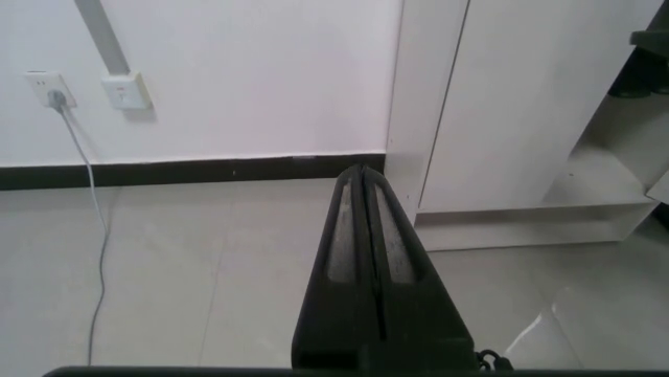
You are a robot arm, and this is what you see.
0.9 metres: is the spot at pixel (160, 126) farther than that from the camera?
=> no
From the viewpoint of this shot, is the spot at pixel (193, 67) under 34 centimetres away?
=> no
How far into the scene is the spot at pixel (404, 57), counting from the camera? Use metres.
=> 0.550
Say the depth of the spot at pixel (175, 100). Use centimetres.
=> 62.4
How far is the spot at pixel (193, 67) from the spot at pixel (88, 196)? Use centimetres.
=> 38.1
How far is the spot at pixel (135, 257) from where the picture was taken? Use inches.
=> 24.7
